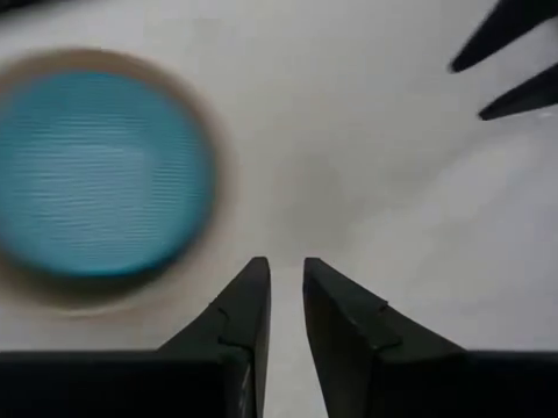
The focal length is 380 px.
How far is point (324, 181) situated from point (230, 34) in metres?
0.176

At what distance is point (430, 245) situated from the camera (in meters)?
0.354

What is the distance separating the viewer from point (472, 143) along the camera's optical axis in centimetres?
41.6

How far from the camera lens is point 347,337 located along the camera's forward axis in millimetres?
71

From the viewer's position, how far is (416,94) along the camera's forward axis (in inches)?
16.48

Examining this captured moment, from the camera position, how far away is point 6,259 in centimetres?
21.2

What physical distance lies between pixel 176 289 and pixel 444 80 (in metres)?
0.373

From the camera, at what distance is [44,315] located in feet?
0.800

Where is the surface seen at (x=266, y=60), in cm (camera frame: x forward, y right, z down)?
(37.4, -1.3, -14.7)

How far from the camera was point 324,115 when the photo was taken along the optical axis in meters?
0.372

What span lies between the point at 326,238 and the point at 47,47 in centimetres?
28.8

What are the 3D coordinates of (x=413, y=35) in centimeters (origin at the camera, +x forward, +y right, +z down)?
(45.1, 15.7, -20.4)

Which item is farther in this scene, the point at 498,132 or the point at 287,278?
the point at 498,132

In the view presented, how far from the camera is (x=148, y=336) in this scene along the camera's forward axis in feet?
0.847

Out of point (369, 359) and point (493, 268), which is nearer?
point (369, 359)

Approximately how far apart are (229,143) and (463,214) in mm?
237

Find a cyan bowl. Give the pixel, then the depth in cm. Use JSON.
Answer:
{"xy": [91, 172], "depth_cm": 23.5}
